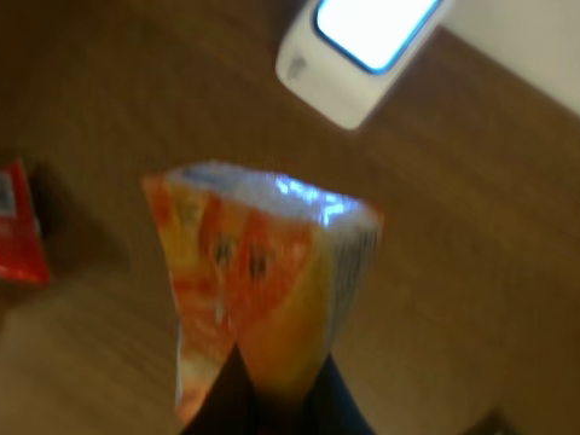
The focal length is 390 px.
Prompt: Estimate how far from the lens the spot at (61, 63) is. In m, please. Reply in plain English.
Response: Relative to the camera, the spot at (61, 63) sits at a depth of 0.349 m.

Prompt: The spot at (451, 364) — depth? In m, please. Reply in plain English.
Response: The spot at (451, 364) sits 0.354 m from the camera.

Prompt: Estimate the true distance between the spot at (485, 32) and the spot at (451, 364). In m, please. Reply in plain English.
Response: A straight line from the spot at (485, 32) to the spot at (451, 364) would be 0.305 m long.

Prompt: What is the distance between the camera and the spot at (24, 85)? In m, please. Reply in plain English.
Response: The distance from the camera to the spot at (24, 85) comes out to 0.344 m.

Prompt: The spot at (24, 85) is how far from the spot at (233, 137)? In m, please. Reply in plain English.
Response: The estimated distance from the spot at (24, 85) to the spot at (233, 137) is 0.195 m.

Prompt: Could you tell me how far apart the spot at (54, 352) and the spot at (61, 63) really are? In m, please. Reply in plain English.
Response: The spot at (54, 352) and the spot at (61, 63) sit about 0.257 m from each other.

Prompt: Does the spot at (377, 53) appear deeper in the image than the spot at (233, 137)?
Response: No

